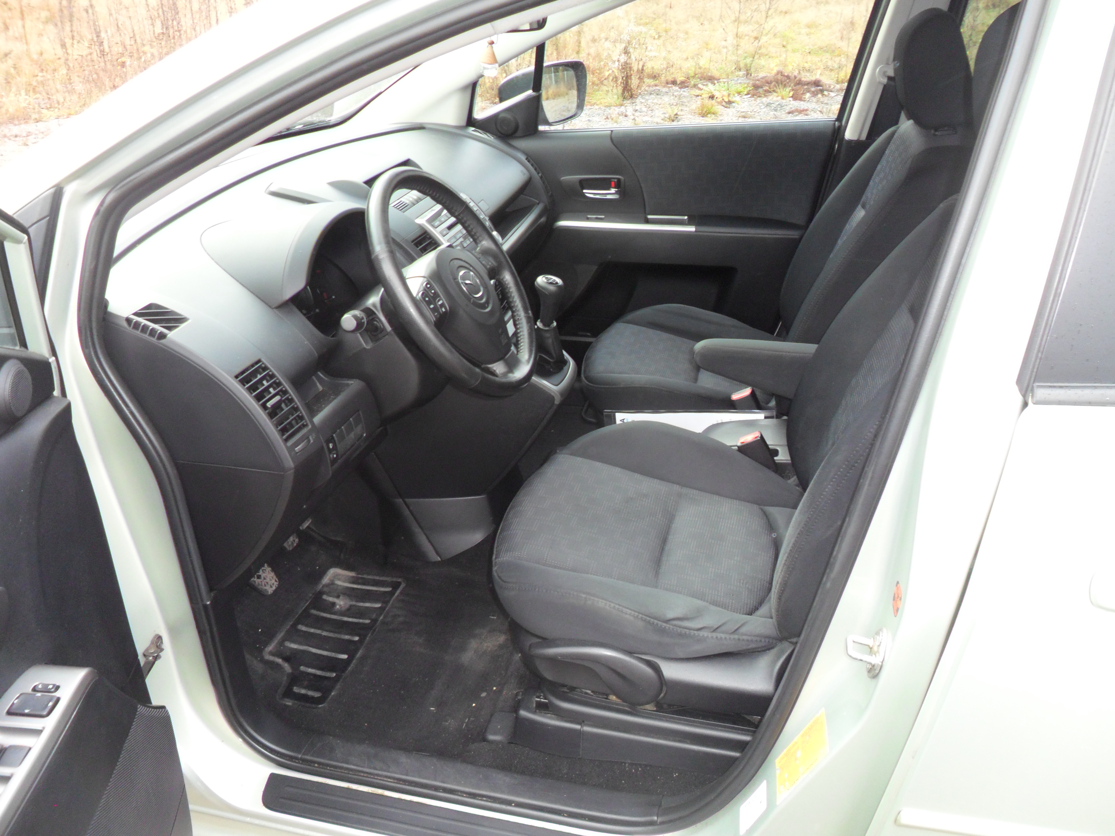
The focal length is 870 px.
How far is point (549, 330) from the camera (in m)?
1.67
